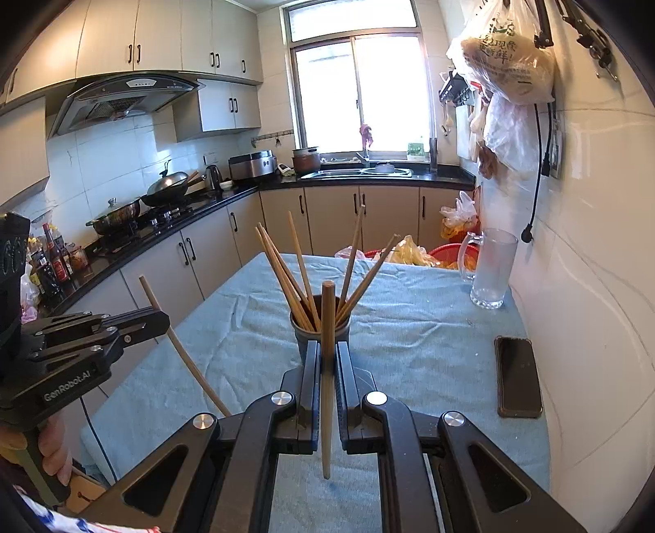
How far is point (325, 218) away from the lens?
162.6 centimetres

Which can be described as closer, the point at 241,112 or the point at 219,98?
the point at 219,98

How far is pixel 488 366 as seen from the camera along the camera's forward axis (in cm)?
32.6

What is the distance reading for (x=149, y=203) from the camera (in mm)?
1175

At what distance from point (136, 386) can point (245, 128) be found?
2128 mm

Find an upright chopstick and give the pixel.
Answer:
[326,381]

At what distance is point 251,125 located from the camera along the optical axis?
5.865ft

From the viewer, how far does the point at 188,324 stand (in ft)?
1.602

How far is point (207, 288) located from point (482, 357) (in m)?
1.363

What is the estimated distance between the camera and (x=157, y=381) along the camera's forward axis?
1.157 ft

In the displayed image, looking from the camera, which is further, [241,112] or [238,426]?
[241,112]

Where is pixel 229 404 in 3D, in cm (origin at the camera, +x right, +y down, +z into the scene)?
(-13.8, 17.9, 32.2)

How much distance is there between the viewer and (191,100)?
1202 millimetres

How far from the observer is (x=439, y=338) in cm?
39.7

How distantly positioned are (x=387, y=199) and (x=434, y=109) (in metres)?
0.911

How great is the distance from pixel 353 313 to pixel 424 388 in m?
0.208

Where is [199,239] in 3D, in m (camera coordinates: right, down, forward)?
(-0.665, -0.239, 1.228)
